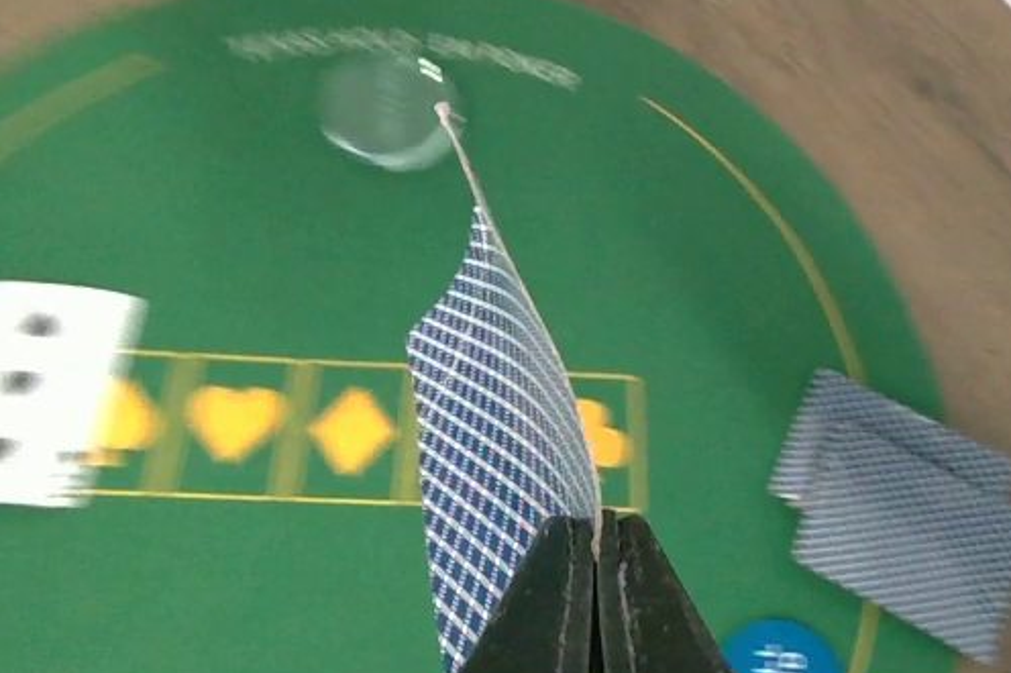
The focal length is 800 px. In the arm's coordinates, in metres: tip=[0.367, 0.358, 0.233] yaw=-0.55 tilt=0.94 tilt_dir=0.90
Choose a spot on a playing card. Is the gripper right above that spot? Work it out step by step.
Playing card: pixel (903, 533)
Spot straight below the gripper: (594, 564)
Error right in the image ≈ 0.155 m
Error up in the image ≈ 0.045 m
Image right, in the arm's axes = (cos(yaw), sin(yaw)) = (cos(-0.55), sin(-0.55)) = (0.853, -0.523)
Image up, in the arm's axes = (-sin(yaw), cos(yaw)) = (0.523, 0.853)
Move = error right × image right + error up × image up = 0.155 × (0.853, -0.523) + 0.045 × (0.523, 0.853) = (0.156, -0.043) m
Target = tip + move = (0.367, 0.358) + (0.156, -0.043) = (0.523, 0.315) m
Length of the move = √(0.156² + (-0.043)²) = 0.162 m
Lined up (within 0.02 m)? 0.162 ≥ 0.02, so no
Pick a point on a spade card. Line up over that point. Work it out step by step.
Spade card: pixel (35, 353)
Spot straight below the gripper: (594, 564)
Error right in the image ≈ -0.187 m
Error up in the image ≈ 0.104 m
Image right, in the arm's axes = (cos(yaw), sin(yaw)) = (cos(-0.55), sin(-0.55)) = (0.853, -0.523)
Image up, in the arm's axes = (-sin(yaw), cos(yaw)) = (0.523, 0.853)
Move = error right × image right + error up × image up = -0.187 × (0.853, -0.523) + 0.104 × (0.523, 0.853) = (-0.105, 0.187) m
Target = tip + move = (0.367, 0.358) + (-0.105, 0.187) = (0.262, 0.545) m
Length of the move = √((-0.105)² + 0.187²) = 0.214 m
Already lined up (within 0.02 m)? 0.214 ≥ 0.02, so no
